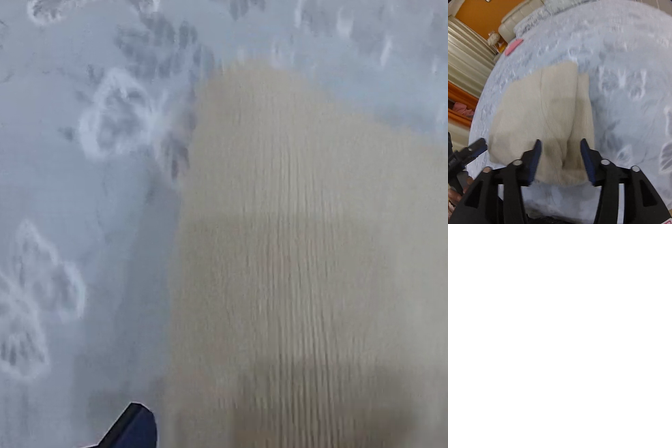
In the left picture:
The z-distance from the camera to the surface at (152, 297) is 0.208 m.
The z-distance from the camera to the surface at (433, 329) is 0.229 m.
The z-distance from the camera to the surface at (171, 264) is 0.218 m.
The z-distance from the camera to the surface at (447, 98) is 0.420 m.
